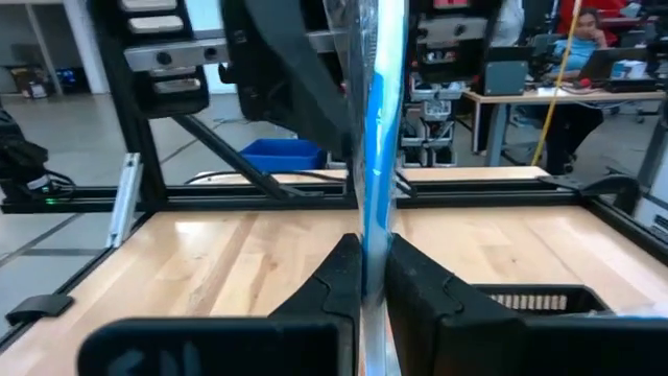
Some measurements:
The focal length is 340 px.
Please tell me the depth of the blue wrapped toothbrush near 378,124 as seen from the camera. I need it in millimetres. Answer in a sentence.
In camera coordinates, the blue wrapped toothbrush near 378,124 has a depth of 85 millimetres.
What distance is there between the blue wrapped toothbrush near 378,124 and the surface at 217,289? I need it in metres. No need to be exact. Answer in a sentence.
The blue wrapped toothbrush near 378,124 and the surface at 217,289 are 0.37 metres apart.
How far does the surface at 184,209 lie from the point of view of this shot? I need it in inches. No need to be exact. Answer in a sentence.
The surface at 184,209 has a depth from the camera of 23 inches.
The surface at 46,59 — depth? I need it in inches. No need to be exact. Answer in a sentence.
The distance from the camera to the surface at 46,59 is 185 inches.
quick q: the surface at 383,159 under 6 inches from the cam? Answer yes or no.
yes
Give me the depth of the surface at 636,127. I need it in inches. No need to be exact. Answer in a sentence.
The surface at 636,127 lies at roughly 143 inches from the camera.
